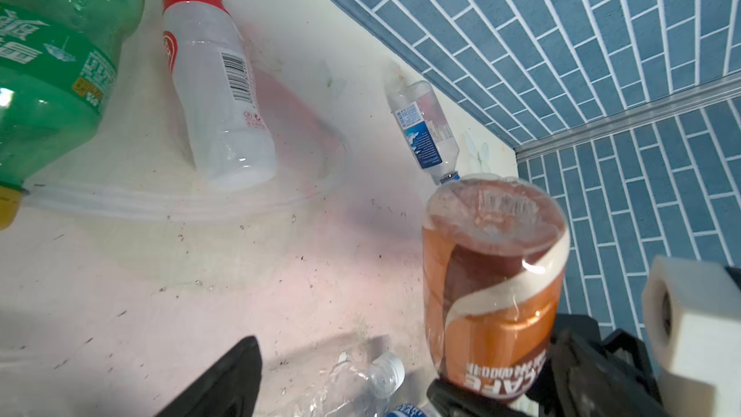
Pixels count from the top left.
If a laser pointer held at the green bottle at pixel (x=64, y=6) put its dot on the white bottle at pixel (x=231, y=140), in which direction across the image was it shining, left or right?
A) left
B) right
B
Which horizontal direction in the camera image points from the green bottle at pixel (x=64, y=6) toward the white bottle at pixel (x=231, y=140): left or right?
A) right
B) left
A
In standard image coordinates, where y grows downward, which of the white bottle at pixel (x=231, y=140) or the green bottle at pixel (x=64, y=6) has the larger y value?
A) the green bottle
B) the white bottle
B
